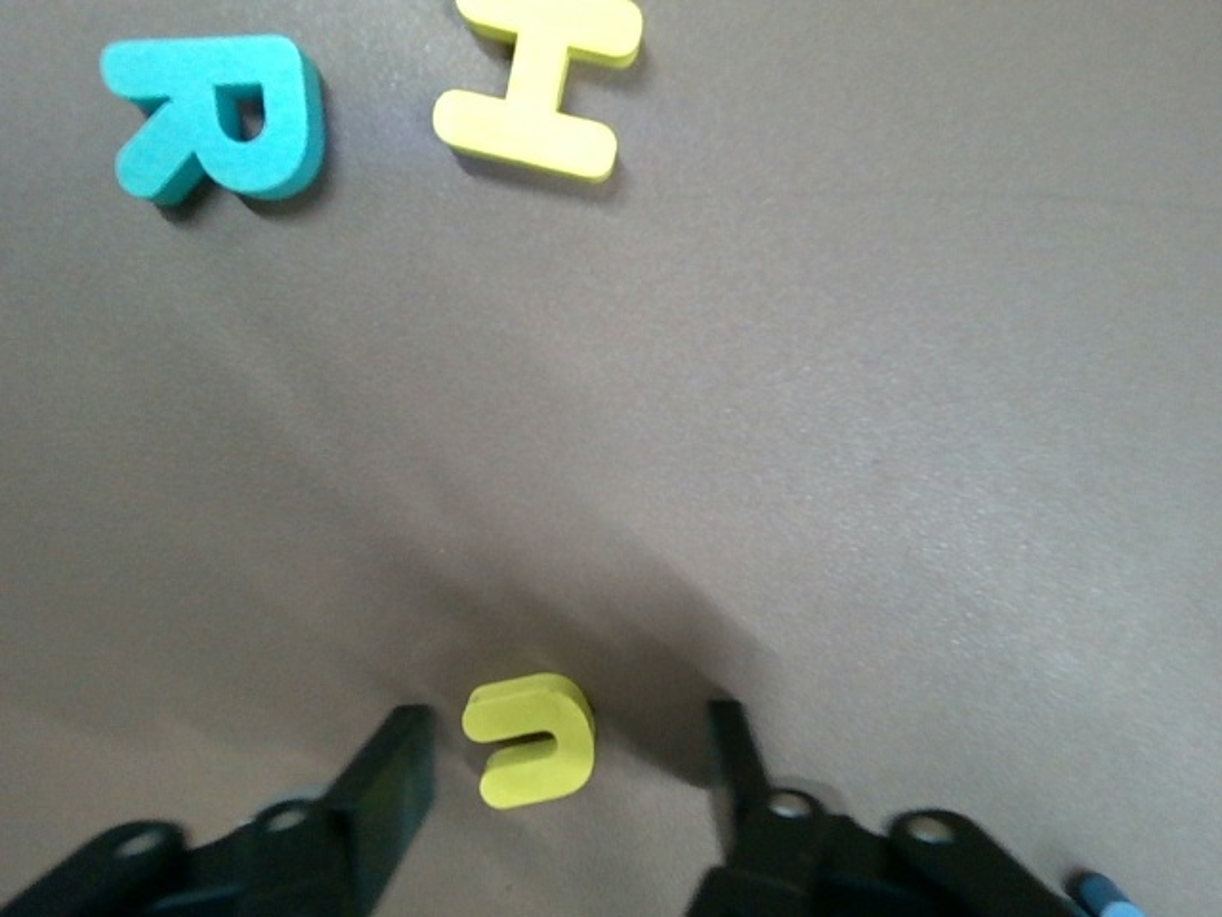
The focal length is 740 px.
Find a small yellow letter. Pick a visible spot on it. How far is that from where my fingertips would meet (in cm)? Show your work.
Where the fingertips would meet: pixel (566, 730), depth ~ 16.4 cm
Small yellow letter: pixel (571, 738), depth ~ 14.4 cm
Forward = object depth - fingertip depth = 14.4 - 16.4 = -2.0 cm
Right of the fingertips ~ 0.2 cm
Down from the fingertips ~ -0.6 cm
Distance = sqrt(forward**2 + right**2 + down**2) = sqrt((-2.0)**2 + 0.2**2 + (-0.6)**2) = 2.1 cm
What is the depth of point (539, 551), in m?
0.145
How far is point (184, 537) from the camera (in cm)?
14.3
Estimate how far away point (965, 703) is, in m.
0.153
